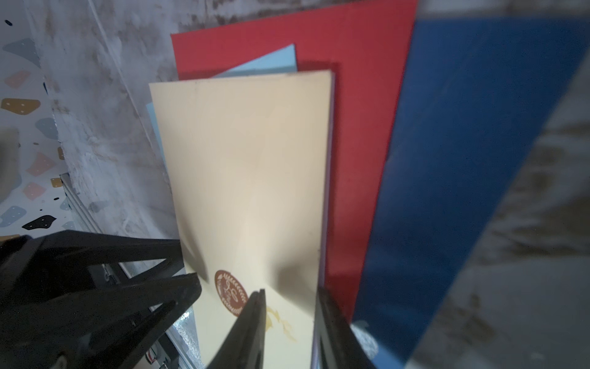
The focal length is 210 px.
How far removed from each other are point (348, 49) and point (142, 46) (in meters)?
0.137

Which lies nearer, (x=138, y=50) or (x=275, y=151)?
(x=275, y=151)

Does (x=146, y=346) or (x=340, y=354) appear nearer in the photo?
(x=340, y=354)

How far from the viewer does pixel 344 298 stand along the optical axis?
8.9 centimetres

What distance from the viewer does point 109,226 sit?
0.297m

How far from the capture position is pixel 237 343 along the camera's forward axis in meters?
0.064

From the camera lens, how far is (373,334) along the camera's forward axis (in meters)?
0.087

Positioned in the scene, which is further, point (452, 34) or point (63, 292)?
point (63, 292)

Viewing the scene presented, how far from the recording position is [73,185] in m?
0.369

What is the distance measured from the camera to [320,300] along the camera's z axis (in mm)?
85

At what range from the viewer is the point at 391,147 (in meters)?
0.064

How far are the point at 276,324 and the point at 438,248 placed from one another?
82mm

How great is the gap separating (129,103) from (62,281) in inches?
4.66

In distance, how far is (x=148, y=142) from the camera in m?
0.160

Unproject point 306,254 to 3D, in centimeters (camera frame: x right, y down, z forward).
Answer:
(0.6, 2.7, 8.4)

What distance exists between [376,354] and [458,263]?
0.178ft

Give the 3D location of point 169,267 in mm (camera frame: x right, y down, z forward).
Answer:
(-88, 57, 150)

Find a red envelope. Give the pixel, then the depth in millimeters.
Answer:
(357,128), 67 millimeters
